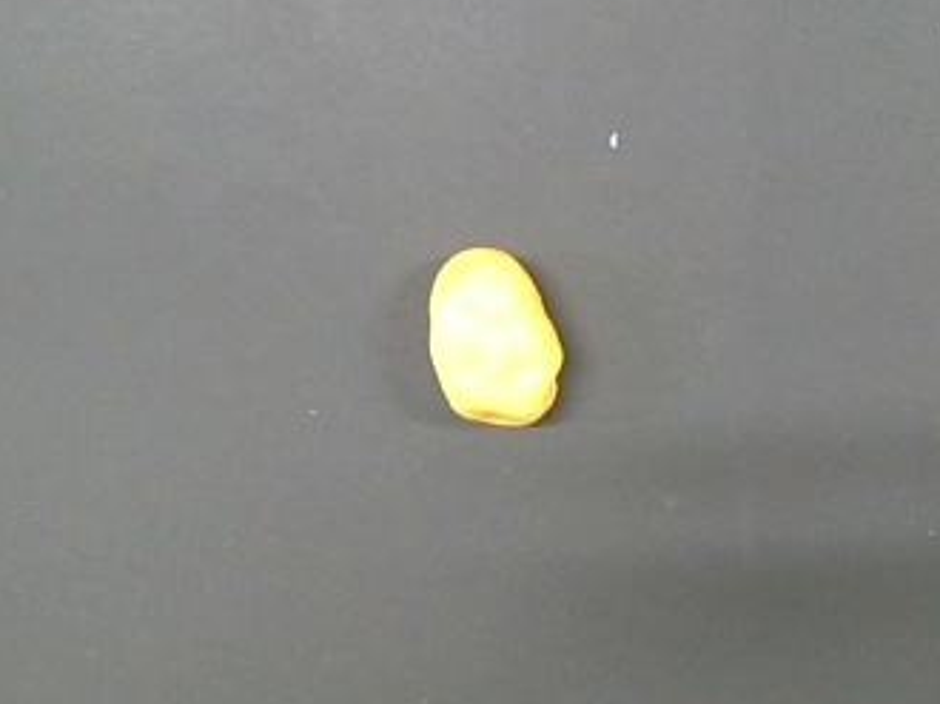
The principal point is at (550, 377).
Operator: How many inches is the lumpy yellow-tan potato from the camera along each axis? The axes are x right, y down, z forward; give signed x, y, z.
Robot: (-1.1, -0.7, 22.0)
